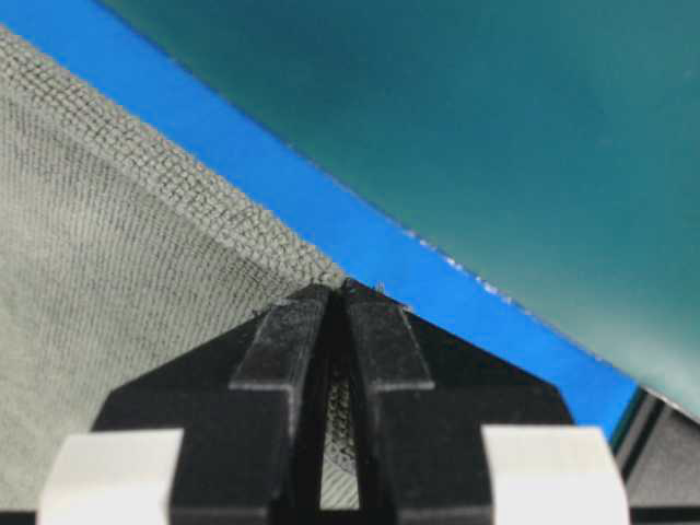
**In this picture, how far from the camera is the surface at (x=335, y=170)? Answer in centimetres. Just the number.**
44.9

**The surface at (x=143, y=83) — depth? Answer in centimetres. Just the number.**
43.2

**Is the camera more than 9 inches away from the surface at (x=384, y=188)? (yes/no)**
yes

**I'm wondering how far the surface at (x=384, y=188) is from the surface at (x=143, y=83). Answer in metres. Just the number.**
0.160

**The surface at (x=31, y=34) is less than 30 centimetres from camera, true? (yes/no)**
no

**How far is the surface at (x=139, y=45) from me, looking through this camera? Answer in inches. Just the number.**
17.4

